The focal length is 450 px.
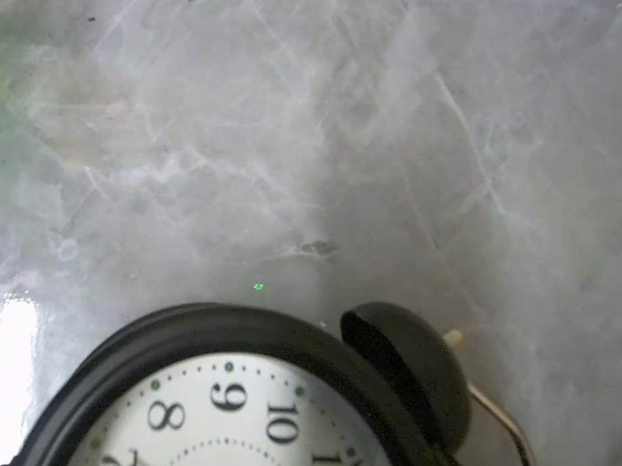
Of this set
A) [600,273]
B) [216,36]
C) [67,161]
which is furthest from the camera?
[600,273]

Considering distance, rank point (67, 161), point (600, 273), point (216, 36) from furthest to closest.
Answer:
point (600, 273) → point (216, 36) → point (67, 161)

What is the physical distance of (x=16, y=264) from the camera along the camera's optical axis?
0.118m

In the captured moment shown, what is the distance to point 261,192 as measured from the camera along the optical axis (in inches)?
5.66

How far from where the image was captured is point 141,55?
142mm

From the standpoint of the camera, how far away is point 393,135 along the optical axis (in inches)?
6.34

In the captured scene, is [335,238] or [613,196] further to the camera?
[613,196]

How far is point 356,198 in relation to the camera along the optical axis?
0.501 feet

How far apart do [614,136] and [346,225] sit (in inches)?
3.97

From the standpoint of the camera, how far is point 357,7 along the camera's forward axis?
0.168m

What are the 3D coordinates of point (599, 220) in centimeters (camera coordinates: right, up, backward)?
(9.0, 0.4, -17.5)

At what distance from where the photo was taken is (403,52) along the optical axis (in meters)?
0.169

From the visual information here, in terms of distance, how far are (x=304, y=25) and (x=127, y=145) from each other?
7.3cm

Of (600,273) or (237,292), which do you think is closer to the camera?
(237,292)

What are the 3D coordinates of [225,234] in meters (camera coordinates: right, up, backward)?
(-0.027, 0.000, -0.138)

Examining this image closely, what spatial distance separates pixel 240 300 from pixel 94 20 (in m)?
0.100

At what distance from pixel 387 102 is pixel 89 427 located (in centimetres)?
13.1

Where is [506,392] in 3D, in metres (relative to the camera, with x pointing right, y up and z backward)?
(0.055, -0.044, -0.153)

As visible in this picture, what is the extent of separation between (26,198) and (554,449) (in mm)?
172

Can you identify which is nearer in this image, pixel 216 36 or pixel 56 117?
pixel 56 117

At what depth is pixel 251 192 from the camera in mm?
143

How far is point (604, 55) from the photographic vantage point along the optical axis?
7.52 inches

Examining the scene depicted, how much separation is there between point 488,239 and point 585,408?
5.3 centimetres
